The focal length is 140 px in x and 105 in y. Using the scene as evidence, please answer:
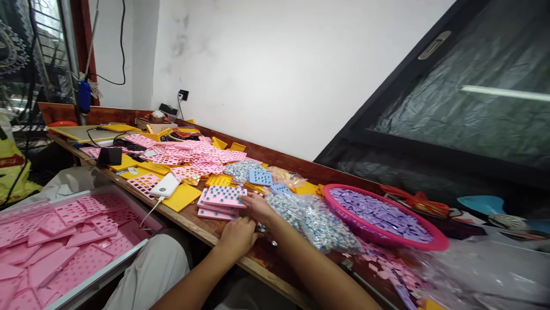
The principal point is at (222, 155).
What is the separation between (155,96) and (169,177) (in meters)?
0.974

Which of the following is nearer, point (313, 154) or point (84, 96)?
point (84, 96)

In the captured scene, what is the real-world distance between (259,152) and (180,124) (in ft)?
2.314

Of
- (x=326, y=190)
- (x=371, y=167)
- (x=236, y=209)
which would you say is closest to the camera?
(x=236, y=209)

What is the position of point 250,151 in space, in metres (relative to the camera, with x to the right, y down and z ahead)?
(0.198, -0.039, 0.958)

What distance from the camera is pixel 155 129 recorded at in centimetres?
99.5

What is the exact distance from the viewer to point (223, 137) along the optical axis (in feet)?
3.281

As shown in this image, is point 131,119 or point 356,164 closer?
point 356,164

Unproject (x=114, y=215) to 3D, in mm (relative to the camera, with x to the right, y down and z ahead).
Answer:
(-480, 351, 605)

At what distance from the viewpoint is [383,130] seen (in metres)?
0.783

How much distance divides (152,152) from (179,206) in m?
0.413

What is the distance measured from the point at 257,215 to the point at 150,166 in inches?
19.63

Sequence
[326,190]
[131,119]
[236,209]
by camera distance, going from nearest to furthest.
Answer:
[236,209] < [326,190] < [131,119]

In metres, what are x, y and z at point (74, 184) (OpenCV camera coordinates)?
(-0.705, 0.186, 0.650)

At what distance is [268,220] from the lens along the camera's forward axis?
0.354 metres

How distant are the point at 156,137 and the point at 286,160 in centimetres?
82.0

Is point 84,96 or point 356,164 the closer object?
point 84,96

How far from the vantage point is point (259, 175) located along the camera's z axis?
0.701 metres

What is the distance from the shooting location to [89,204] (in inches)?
22.09

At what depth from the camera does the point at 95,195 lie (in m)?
0.635

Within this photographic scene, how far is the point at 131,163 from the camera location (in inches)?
23.45

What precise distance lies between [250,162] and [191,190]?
40.7 centimetres

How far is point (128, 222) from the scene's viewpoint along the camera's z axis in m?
0.578
